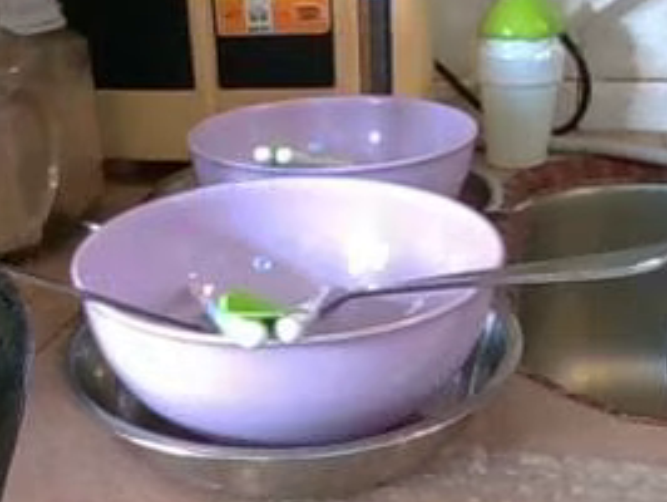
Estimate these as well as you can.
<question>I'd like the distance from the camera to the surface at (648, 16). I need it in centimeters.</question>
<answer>70.7 centimeters</answer>
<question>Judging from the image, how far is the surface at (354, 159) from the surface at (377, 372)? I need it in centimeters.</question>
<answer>25.4 centimeters</answer>
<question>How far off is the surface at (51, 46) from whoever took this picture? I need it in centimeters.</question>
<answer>51.2 centimeters</answer>
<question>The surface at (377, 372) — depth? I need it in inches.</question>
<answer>12.0 inches</answer>
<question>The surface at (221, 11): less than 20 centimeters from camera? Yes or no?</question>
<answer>No</answer>
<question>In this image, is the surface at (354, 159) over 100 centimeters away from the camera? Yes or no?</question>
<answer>No</answer>
